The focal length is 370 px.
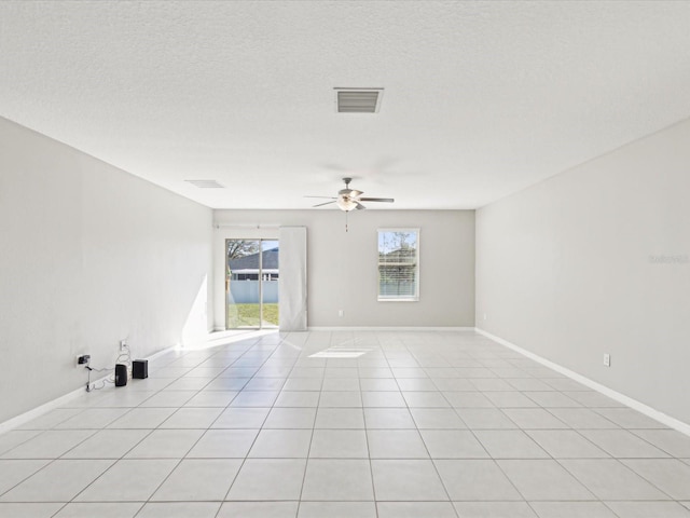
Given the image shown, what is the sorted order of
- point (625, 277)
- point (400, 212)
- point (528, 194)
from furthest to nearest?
point (400, 212) → point (528, 194) → point (625, 277)

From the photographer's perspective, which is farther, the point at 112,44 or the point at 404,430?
the point at 404,430

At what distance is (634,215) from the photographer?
3.62m

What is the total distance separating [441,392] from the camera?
4117 mm

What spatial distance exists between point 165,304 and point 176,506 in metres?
4.15

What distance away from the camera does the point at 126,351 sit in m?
4.78

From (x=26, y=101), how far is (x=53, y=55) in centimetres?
90

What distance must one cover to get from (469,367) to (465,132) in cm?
328

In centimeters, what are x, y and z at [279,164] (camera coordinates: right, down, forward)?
(-78, -113, 441)

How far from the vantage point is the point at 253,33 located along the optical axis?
191 centimetres

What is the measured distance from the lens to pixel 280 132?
130 inches

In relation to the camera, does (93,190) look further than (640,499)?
Yes

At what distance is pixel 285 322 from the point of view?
26.0 ft

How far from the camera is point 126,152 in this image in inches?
155

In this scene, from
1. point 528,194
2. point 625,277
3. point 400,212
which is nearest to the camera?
point 625,277

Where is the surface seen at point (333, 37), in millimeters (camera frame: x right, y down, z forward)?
(-59, -1163, 1932)

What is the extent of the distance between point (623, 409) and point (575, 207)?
2.30m

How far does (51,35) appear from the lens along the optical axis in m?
1.91

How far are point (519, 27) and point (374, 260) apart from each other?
6264mm

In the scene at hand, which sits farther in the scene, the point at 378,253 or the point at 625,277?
the point at 378,253

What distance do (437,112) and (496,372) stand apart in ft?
11.7

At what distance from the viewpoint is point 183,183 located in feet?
17.9

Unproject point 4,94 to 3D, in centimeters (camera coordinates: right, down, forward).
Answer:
(-238, -115, 258)
